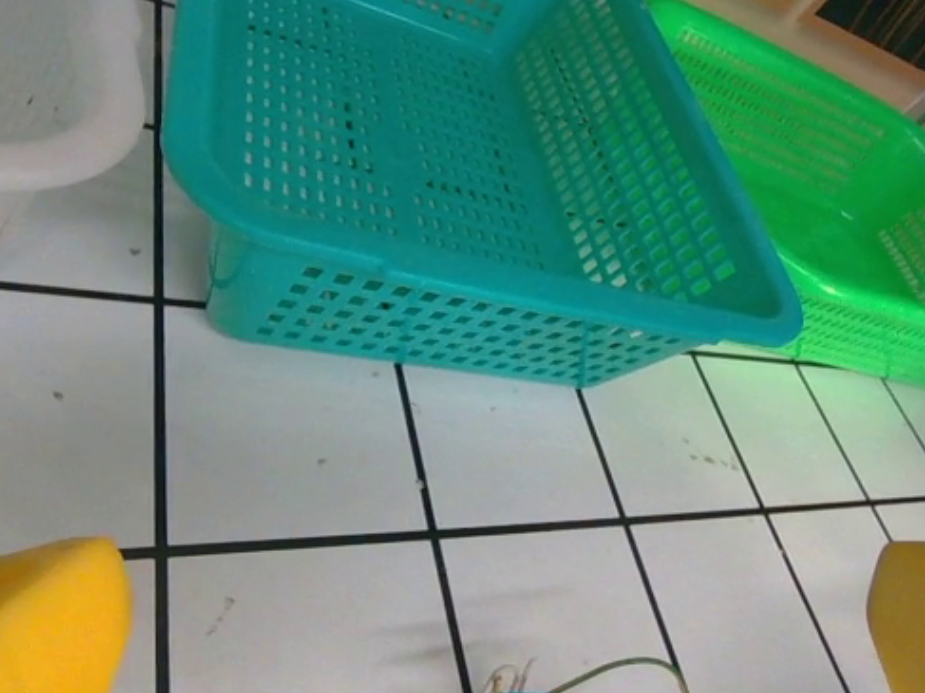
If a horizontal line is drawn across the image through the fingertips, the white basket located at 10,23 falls above it.
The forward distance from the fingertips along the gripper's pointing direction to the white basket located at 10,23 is 19 cm.
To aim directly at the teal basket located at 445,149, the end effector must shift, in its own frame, down.
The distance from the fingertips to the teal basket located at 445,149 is 37 cm.
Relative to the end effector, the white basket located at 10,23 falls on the left.
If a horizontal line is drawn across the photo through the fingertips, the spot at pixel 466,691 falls below it.
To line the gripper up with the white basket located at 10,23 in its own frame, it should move 16 cm to the left and 5 cm up.
